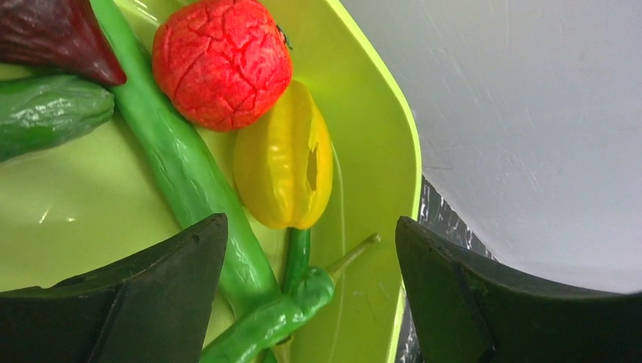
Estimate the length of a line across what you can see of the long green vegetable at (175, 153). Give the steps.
Physical span ~ 2.9 cm
Edges: (151, 169), (201, 138)
Apparent span = sqrt((201 - 151)**2 + (169 - 138)**2) = 59 px
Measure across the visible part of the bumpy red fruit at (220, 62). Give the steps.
Physical span ~ 6.1 cm
Edges: (168, 95), (278, 28)
Apparent span = sqrt((278 - 168)**2 + (95 - 28)**2) = 129 px
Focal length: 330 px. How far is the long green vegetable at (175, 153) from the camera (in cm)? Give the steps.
Depth = focal length * physical span / apparent span = 330 * 2.9 / 59 = 16.2 cm
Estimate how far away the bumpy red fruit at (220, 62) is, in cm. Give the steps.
Depth = focal length * physical span / apparent span = 330 * 6.1 / 129 = 15.6 cm
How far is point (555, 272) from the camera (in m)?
0.605
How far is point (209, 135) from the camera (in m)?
0.195
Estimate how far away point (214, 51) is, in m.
0.144
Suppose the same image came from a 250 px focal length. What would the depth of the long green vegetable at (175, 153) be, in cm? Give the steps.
Depth = focal length * physical span / apparent span = 250 * 2.9 / 59 = 12.3 cm
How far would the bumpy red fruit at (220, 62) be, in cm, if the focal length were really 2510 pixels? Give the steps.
Depth = focal length * physical span / apparent span = 2510 * 6.1 / 129 = 118.7 cm
